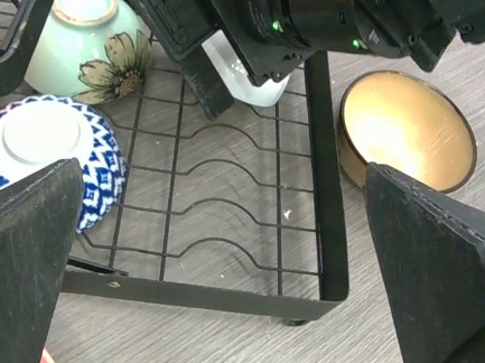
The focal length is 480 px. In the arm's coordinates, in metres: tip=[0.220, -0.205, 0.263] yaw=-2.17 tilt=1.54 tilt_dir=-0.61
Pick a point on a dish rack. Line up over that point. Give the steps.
Dish rack: pixel (218, 239)
Spot straight below the gripper: (150, 352)
Offset right in the picture ≈ 0.046 m
Offset up in the picture ≈ 0.085 m
Picture right, in the arm's axes = (cos(yaw), sin(yaw)) = (cos(-2.17), sin(-2.17)) = (-0.564, -0.826)
Picture up, in the arm's axes = (-sin(yaw), cos(yaw)) = (0.826, -0.564)
Move = offset right · picture right + offset up · picture up = 0.046 · (-0.564, -0.826) + 0.085 · (0.826, -0.564) = (0.044, -0.086) m
Goal = tip + move = (0.220, -0.205) + (0.044, -0.086) = (0.264, -0.291) m
Length of the move = √(0.044² + (-0.086)²) = 0.097 m
Already lined up (within 0.02 m)? 0.097 ≥ 0.02, so no
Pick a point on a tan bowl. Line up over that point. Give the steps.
Tan bowl: pixel (403, 130)
Spot straight below the gripper: (150, 352)
Offset right in the picture ≈ 0.222 m
Offset up in the picture ≈ 0.200 m
Picture right, in the arm's axes = (cos(yaw), sin(yaw)) = (cos(-2.17), sin(-2.17)) = (-0.564, -0.826)
Picture up, in the arm's axes = (-sin(yaw), cos(yaw)) = (0.826, -0.564)
Move = offset right · picture right + offset up · picture up = 0.222 · (-0.564, -0.826) + 0.200 · (0.826, -0.564) = (0.040, -0.296) m
Goal = tip + move = (0.220, -0.205) + (0.040, -0.296) = (0.260, -0.501) m
Length of the move = √(0.040² + (-0.296)²) = 0.299 m
Already lined up (within 0.02 m)? 0.299 ≥ 0.02, so no
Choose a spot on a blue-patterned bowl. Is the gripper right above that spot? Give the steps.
Blue-patterned bowl: pixel (47, 129)
Spot straight below the gripper: (150, 352)
Offset right in the picture ≈ -0.090 m
Offset up in the picture ≈ 0.120 m
Picture right, in the arm's axes = (cos(yaw), sin(yaw)) = (cos(-2.17), sin(-2.17)) = (-0.564, -0.826)
Picture up, in the arm's axes = (-sin(yaw), cos(yaw)) = (0.826, -0.564)
Move = offset right · picture right + offset up · picture up = -0.090 · (-0.564, -0.826) + 0.120 · (0.826, -0.564) = (0.150, 0.007) m
Goal = tip + move = (0.220, -0.205) + (0.150, 0.007) = (0.370, -0.198) m
Length of the move = √(0.150² + 0.007²) = 0.150 m
Lined up (within 0.02 m)? 0.150 ≥ 0.02, so no
